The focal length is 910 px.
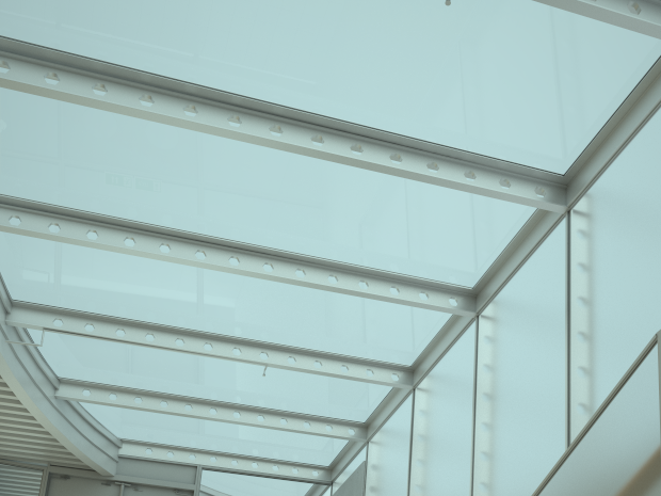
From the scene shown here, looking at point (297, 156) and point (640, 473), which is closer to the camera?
point (640, 473)

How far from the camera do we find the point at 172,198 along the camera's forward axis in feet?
26.5

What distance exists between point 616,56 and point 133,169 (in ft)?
11.9

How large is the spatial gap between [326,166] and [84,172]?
1897mm

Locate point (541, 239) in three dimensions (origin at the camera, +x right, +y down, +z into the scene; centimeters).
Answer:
(175, -7, 796)

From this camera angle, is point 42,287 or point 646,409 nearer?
point 646,409

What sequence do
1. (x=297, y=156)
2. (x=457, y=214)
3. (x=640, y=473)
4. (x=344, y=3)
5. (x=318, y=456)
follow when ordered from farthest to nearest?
(x=318, y=456)
(x=457, y=214)
(x=297, y=156)
(x=344, y=3)
(x=640, y=473)

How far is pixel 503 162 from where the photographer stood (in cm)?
753

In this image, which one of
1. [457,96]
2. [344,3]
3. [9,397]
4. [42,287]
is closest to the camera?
[344,3]

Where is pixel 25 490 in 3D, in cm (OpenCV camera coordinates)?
(-406, 306, 1185)

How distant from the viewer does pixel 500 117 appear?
23.5 feet

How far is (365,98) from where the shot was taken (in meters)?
7.05

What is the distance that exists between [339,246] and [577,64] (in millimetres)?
2656

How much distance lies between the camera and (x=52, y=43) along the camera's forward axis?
676 centimetres

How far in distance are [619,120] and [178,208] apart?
3544 millimetres

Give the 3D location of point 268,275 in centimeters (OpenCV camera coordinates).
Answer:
(-56, 25, 853)

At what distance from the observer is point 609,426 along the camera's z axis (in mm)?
2919

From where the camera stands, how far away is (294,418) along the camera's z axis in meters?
11.6

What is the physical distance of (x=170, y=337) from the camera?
9847mm

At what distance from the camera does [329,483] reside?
42.9ft

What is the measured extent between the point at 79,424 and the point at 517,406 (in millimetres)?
6281

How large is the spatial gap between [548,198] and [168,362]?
486cm

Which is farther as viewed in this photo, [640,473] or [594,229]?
[594,229]
